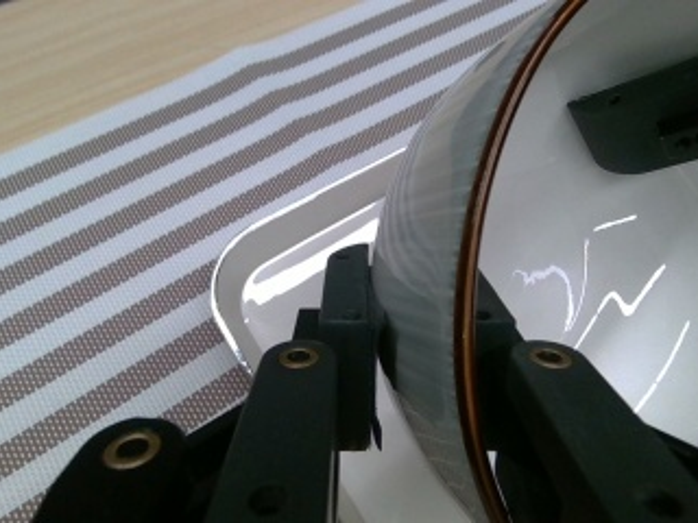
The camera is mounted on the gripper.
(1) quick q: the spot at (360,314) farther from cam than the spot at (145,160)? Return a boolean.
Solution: false
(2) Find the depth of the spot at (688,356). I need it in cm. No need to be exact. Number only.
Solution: 16
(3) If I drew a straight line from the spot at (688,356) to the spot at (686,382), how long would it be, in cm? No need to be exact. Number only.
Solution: 1
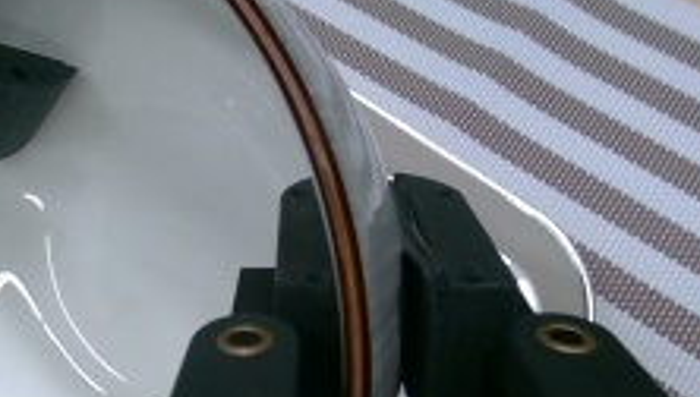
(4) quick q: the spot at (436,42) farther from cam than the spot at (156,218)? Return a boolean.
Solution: true
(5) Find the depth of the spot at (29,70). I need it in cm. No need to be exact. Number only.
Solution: 11
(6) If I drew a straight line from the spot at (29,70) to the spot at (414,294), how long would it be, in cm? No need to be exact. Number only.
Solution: 7
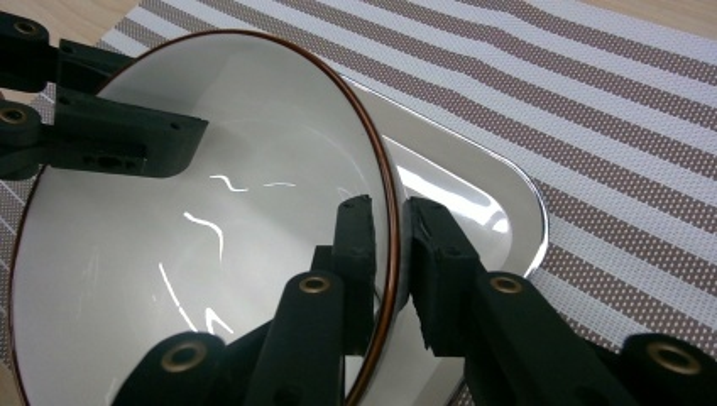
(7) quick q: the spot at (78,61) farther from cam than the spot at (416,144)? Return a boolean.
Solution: false
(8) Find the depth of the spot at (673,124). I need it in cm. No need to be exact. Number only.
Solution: 16
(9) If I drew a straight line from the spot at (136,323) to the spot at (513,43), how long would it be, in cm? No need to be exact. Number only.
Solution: 22
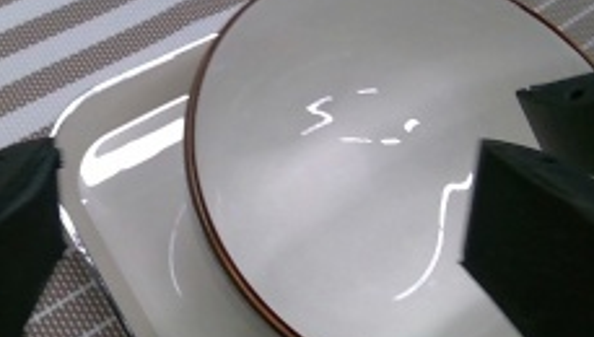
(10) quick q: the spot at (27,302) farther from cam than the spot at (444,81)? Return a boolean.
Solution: false
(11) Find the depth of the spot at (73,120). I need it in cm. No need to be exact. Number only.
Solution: 18
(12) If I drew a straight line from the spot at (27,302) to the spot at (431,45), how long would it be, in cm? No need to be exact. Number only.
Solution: 14
